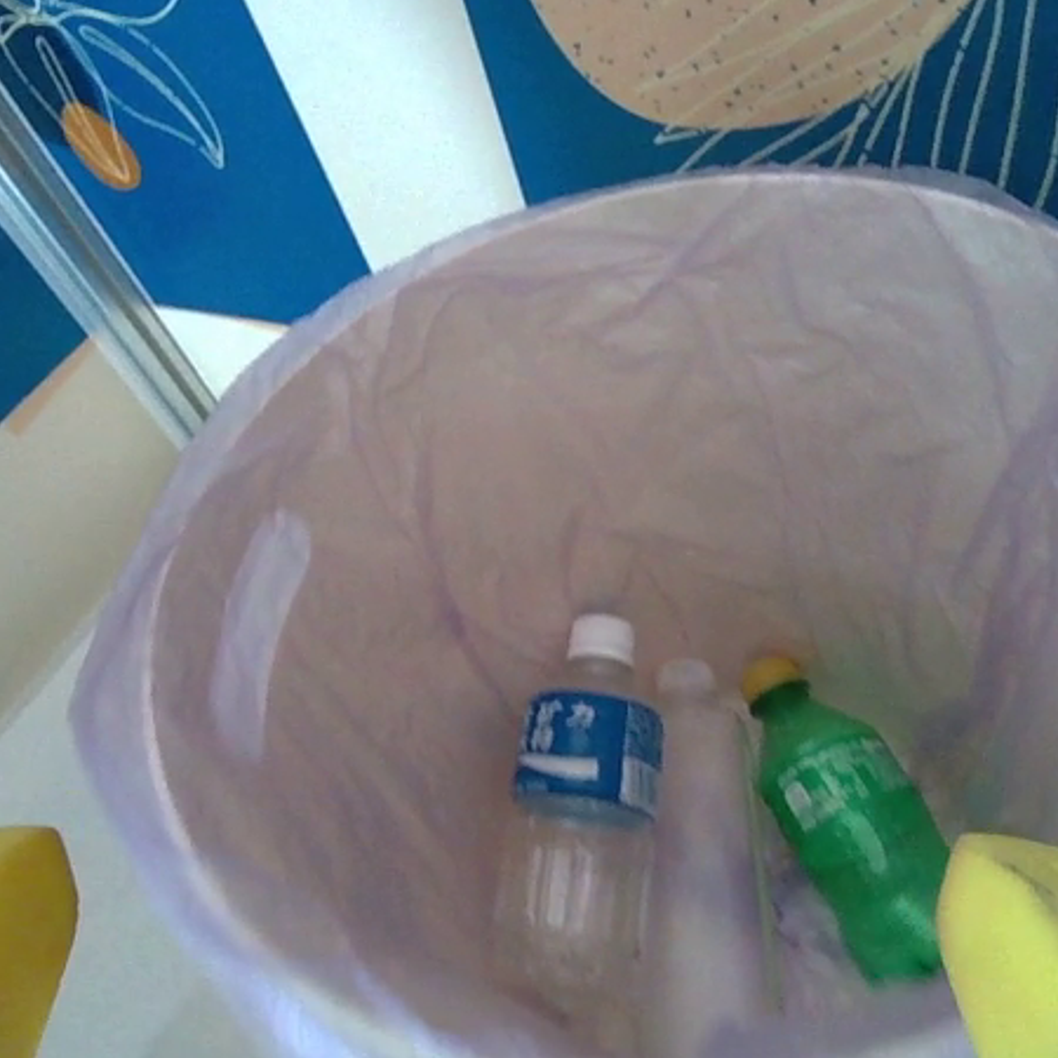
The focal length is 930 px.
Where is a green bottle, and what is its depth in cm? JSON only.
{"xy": [852, 814], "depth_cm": 39.8}
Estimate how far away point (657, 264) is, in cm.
31.5
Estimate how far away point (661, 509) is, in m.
0.40
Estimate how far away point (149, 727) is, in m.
0.22
